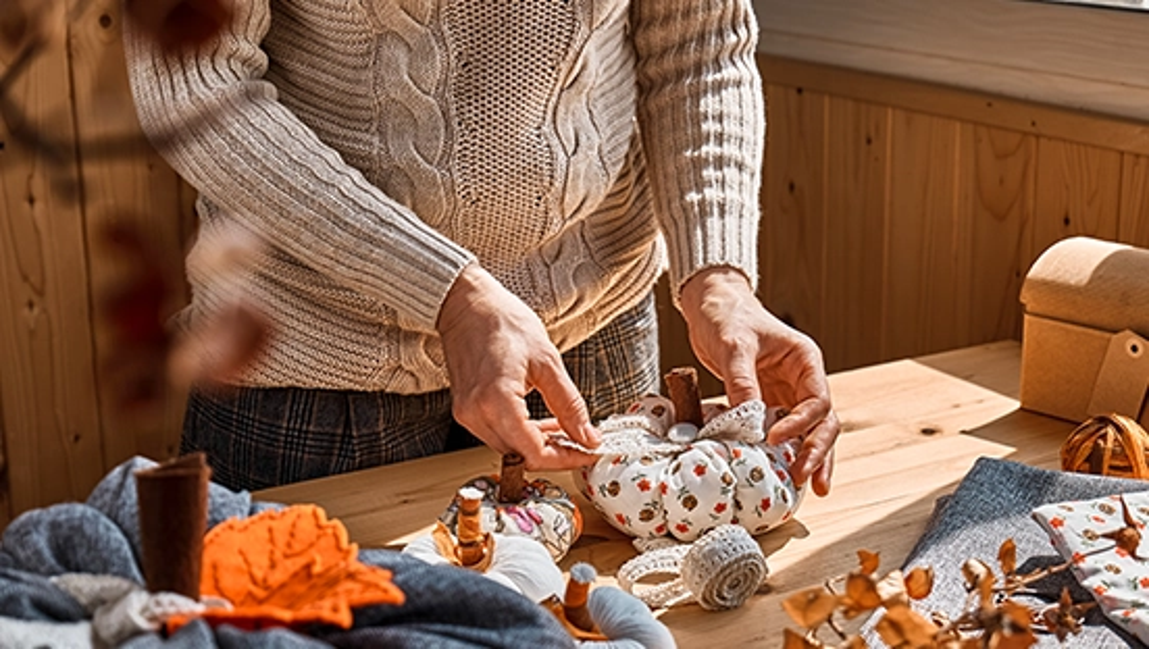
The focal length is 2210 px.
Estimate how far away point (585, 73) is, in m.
1.721
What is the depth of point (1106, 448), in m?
1.647
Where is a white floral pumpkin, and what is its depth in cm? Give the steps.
Position in the image: (692, 471)
Edges: (575, 473), (787, 471)
Apparent span = sqrt((787 - 575)^2 + (473 - 471)^2) = 212 px
Physical span ≈ 14.9 cm
Depth = focal length * physical span / apparent span = 2210 * 14.9 / 212 = 155.3 cm
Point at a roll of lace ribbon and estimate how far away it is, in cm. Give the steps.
Position in the image: (698, 570)
Edges: (619, 577), (764, 564)
Apparent span = sqrt((764 - 619)^2 + (577 - 564)^2) = 146 px
Physical span ≈ 9.6 cm
Depth = focal length * physical span / apparent span = 2210 * 9.6 / 146 = 145.3 cm
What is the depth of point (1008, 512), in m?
1.561
